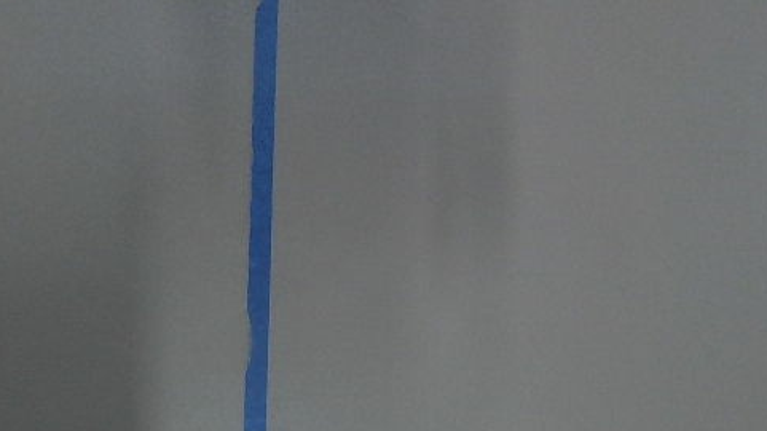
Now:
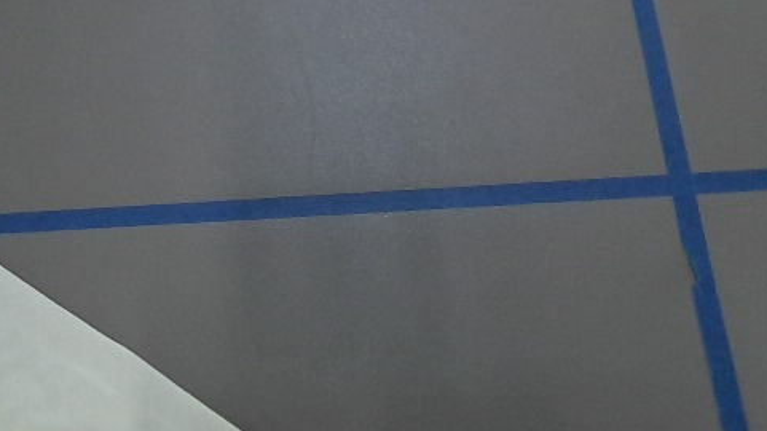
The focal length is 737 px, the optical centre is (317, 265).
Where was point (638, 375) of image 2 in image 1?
[190, 87]
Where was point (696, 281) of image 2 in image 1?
[261, 3]
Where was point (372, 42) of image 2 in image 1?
out of view
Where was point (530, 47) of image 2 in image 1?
out of view
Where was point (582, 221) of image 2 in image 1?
out of view
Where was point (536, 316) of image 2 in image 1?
[106, 22]
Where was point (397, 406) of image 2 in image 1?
out of view
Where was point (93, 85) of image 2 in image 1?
out of view
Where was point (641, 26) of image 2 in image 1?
out of view
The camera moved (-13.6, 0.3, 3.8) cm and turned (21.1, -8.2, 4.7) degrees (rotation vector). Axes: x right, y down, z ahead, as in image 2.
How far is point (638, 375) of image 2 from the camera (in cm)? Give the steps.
Same point in image 1: (190, 87)
Lens distortion: small
With the camera's turn undone = (190, 87) rotated by (-21.1, 8.2, -4.7) degrees = (296, 369)
Parallax in x = 296 - 638 = -342 px
Pixels from centre = 296 - 317 = -21 px
Depth = (focal length · move right - pixels from centre · move ahead) / parallax = (737 · (-13.6) - (-21) · 3.8) / (-342) = (-10023.2 - (-79.8)) / (-342) = -9943.4 / (-342) = 29.1 cm
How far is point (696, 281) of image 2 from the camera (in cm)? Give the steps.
Same point in image 1: (261, 3)
Lens distortion: small
With the camera's turn undone = (261, 3) rotated by (-21.1, 8.2, -4.7) degrees = (359, 286)
Parallax in x = 359 - 696 = -337 px
Pixels from centre = 359 - 317 = 42 px
Depth = (focal length · move right - pixels from centre · move ahead) / parallax = (737 · (-13.6) - 42 · 3.8) / (-337) = (-10023.2 - 159.6) / (-337) = -10182.8 / (-337) = 30.2 cm
